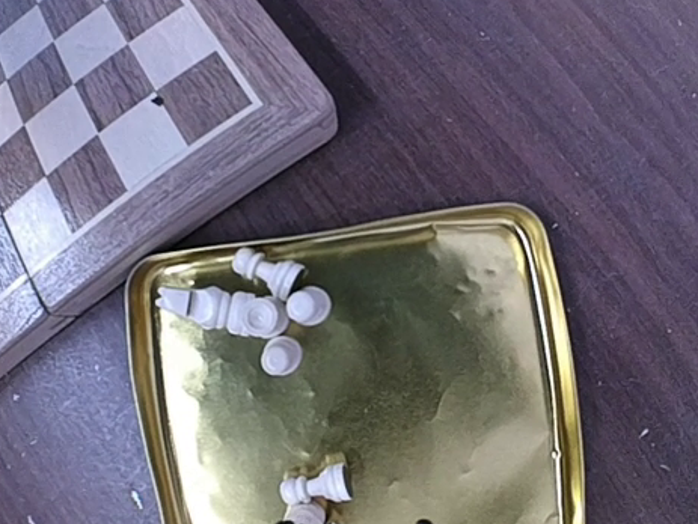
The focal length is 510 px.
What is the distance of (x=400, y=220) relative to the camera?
199mm

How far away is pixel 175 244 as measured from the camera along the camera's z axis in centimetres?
21.1

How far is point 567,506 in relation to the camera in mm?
193

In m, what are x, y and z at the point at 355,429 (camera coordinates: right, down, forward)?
(0.002, 0.069, 0.202)

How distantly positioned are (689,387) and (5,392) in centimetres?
33.1

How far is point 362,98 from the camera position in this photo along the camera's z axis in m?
0.222

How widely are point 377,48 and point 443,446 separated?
18.0 cm

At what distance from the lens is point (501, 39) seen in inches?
8.94

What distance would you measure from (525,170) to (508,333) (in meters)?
0.073

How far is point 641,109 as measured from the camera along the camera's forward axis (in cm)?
22.3

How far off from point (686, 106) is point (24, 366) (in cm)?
35.9

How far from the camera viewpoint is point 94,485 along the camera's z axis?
0.199m

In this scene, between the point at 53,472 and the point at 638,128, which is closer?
the point at 53,472

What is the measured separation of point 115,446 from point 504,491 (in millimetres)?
171

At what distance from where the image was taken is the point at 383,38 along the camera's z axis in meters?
0.226

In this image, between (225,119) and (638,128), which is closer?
(225,119)

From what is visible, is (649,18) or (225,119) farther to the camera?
(649,18)

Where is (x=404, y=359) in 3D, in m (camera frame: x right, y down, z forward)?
(0.023, 0.040, 0.205)

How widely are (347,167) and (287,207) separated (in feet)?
0.101

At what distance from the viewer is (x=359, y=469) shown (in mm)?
200

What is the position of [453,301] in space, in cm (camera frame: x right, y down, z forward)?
(4.3, 1.6, 20.9)
